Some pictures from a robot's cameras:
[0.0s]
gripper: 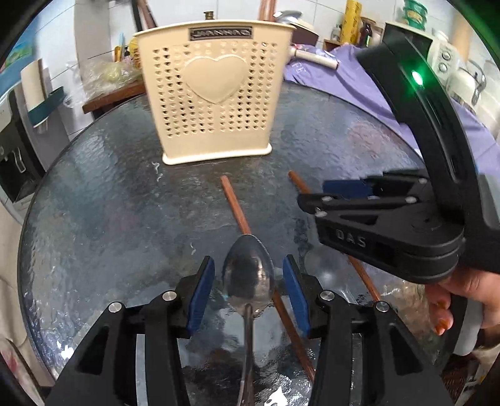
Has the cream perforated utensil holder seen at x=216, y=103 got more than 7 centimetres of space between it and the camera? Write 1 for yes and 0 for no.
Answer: 1
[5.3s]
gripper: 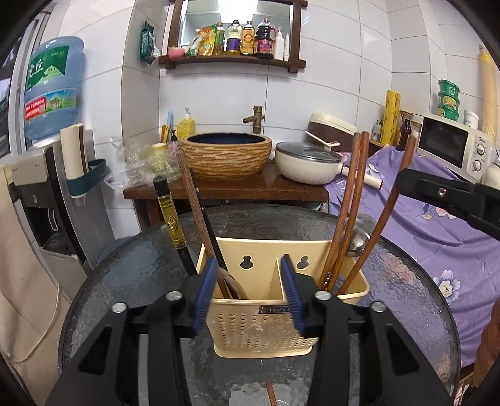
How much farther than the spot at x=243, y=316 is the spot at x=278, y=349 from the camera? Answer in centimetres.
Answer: 5.6 centimetres.
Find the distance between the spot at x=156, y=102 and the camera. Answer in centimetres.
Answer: 82.5 centimetres.
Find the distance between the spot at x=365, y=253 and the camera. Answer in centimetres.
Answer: 13.4 centimetres.
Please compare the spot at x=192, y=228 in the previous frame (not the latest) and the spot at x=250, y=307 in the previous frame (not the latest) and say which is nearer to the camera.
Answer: The spot at x=250, y=307 in the previous frame (not the latest).
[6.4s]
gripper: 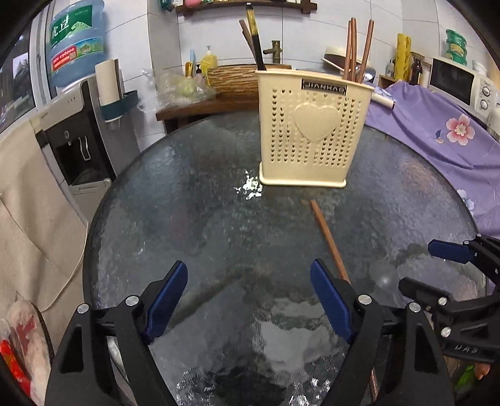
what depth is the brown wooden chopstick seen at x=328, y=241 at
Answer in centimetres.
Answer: 19.6 centimetres.
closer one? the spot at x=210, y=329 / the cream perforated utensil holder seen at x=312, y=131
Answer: The spot at x=210, y=329.
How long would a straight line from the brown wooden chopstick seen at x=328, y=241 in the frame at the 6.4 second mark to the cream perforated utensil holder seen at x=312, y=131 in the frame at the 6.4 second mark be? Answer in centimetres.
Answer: 13.0 centimetres.
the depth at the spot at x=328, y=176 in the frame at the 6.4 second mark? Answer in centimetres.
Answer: 25.9 centimetres.
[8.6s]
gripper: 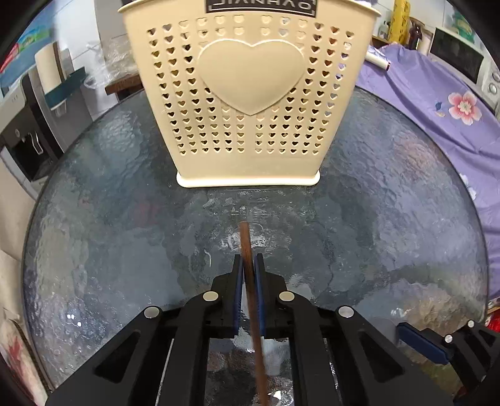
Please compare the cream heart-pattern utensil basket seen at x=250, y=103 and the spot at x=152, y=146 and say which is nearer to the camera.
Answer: The cream heart-pattern utensil basket seen at x=250, y=103.
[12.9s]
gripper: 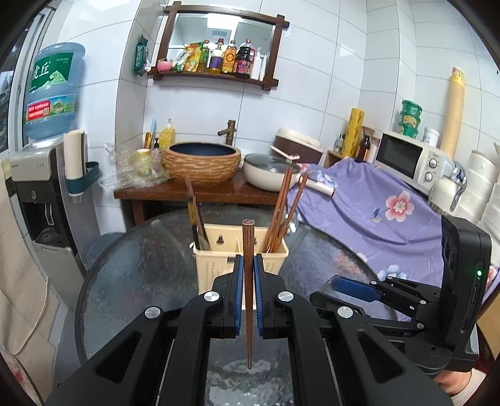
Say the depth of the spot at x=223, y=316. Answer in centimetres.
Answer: 7.1 centimetres.
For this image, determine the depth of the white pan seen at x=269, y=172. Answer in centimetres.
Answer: 82.6 centimetres.
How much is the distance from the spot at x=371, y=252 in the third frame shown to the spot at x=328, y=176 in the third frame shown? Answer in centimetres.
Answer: 12.5 centimetres.
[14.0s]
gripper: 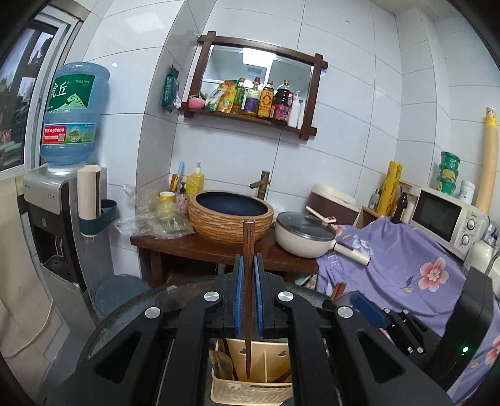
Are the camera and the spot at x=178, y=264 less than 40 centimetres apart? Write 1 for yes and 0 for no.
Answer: 0
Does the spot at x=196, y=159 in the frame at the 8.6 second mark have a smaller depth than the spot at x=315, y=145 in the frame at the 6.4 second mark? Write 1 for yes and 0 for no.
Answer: 1
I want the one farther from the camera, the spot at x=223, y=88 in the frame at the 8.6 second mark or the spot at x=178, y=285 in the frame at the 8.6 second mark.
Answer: The spot at x=178, y=285 in the frame at the 8.6 second mark.
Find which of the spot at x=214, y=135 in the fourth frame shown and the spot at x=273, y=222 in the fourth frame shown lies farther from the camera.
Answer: The spot at x=273, y=222 in the fourth frame shown.
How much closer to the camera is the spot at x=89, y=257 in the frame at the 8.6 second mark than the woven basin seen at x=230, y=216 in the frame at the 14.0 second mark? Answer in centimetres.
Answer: 57.9 centimetres.
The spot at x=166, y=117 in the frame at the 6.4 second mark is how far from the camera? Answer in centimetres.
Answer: 67.4 centimetres.
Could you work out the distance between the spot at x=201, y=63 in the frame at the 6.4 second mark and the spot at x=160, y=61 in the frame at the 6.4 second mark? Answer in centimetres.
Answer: 27.6 centimetres.
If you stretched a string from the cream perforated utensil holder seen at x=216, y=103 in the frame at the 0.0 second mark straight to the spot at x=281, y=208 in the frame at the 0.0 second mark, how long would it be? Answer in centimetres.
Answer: 12.1 centimetres.
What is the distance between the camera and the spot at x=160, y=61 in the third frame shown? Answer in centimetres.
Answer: 60.2 centimetres.
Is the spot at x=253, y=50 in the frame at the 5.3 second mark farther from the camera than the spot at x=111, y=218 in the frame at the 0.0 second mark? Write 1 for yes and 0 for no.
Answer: 1
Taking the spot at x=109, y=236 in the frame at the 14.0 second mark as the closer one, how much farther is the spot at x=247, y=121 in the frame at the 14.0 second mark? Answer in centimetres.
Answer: 26.4 centimetres.
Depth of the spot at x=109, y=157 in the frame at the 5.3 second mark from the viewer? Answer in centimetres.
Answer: 60.4 centimetres.
